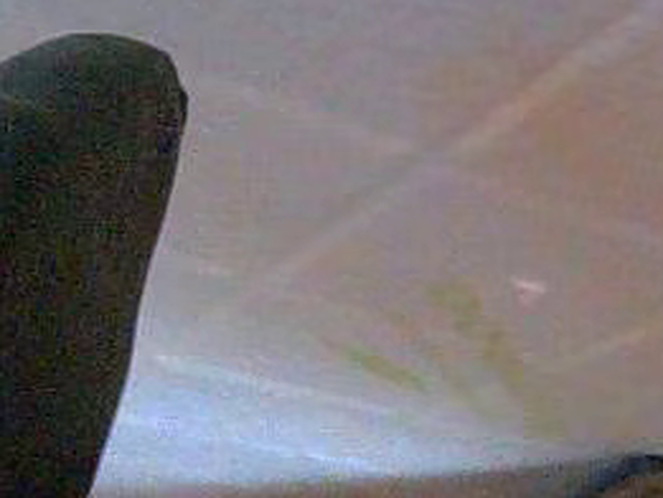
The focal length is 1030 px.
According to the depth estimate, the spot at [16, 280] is 7.1 cm from the camera.
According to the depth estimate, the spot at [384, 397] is 41.5 cm from the camera.
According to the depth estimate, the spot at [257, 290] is 31.5 cm from the camera.
